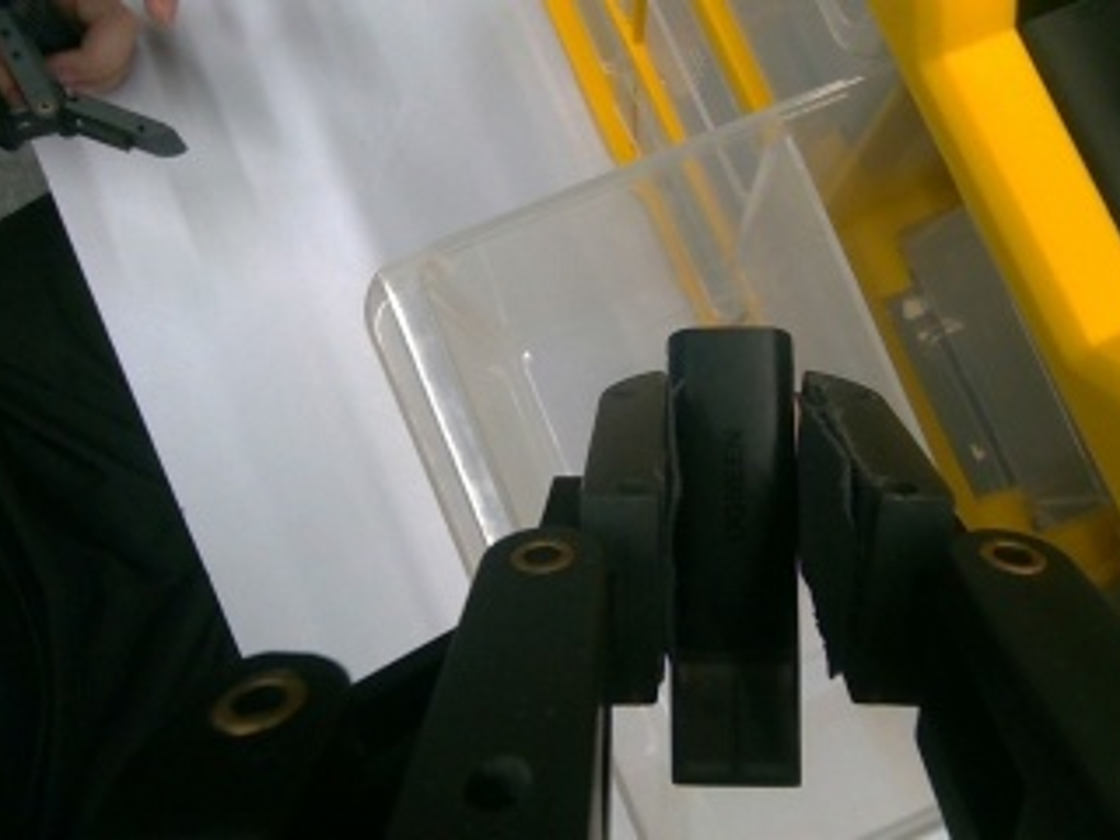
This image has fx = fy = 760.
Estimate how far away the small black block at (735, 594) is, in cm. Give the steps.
Physical span ≈ 5.8 cm
Opposite edges: (735, 330), (735, 785)
Span in pixels = 785 − 330 = 455 px
Depth = focal length × physical span / span in pixels = 760 × 5.8 / 455 = 9.7 cm
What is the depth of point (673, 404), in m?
0.10
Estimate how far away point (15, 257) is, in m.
0.48
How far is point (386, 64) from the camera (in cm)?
43.1
